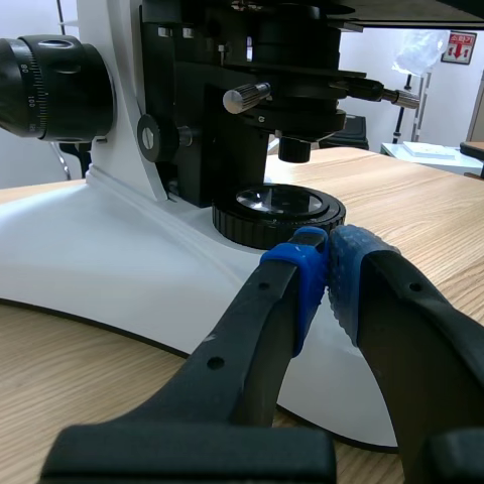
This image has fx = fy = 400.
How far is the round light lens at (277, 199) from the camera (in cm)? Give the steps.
Actual span ~ 4.1 cm
Endpoints: (236, 197), (320, 203)
Span in the image = sqrt((320 - 236)**2 + (203 - 197)**2) = 84 px
Depth = focal length * actual span / span in the image = 400 * 4.1 / 84 = 19.5 cm
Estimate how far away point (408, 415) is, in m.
0.088
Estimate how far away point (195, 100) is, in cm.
18.9
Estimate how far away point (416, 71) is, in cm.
241.3
